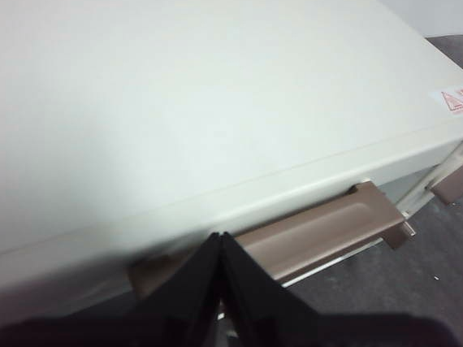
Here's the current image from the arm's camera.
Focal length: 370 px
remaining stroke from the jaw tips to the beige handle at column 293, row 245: 3.9 centimeters
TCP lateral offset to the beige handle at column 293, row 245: Right: 3.2 centimeters
